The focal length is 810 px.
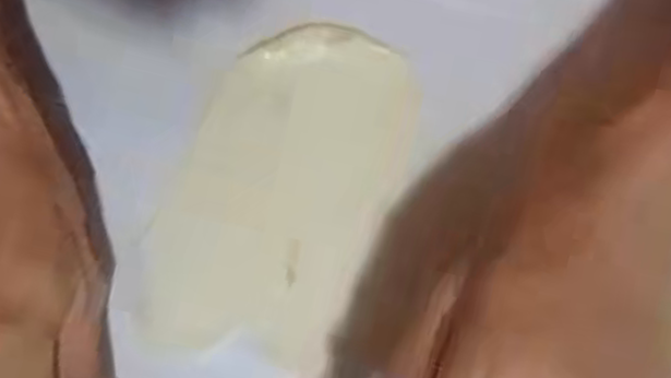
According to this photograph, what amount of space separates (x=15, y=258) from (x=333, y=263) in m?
0.13

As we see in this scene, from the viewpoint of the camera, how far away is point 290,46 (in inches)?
14.54

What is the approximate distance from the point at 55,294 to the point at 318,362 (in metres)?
0.11

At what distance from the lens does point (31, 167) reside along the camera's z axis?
0.985 feet

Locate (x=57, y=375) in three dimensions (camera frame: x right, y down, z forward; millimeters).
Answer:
(-101, 68, 293)

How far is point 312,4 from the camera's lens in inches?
15.38

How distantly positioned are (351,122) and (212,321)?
0.11 meters

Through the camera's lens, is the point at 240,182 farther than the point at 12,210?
Yes

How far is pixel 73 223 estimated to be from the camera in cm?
30.9

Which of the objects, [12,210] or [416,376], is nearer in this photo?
[416,376]

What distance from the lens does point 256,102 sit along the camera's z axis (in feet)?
1.21

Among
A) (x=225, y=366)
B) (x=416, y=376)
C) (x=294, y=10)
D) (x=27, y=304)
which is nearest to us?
(x=416, y=376)

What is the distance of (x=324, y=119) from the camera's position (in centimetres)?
36.2

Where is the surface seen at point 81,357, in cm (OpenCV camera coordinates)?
(-9.6, 6.4, 30.7)

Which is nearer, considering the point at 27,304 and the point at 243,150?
the point at 27,304

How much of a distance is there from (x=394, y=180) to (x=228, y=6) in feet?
0.39

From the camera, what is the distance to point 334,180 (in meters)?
0.36

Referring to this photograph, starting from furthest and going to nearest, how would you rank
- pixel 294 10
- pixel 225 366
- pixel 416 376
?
pixel 294 10 > pixel 225 366 > pixel 416 376

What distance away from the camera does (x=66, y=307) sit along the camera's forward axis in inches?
11.68

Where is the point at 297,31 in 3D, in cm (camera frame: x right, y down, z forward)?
(-1.8, -7.2, 37.2)

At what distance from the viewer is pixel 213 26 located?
39.0 centimetres

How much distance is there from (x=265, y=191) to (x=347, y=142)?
1.67 inches

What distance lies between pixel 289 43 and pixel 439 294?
0.16 metres
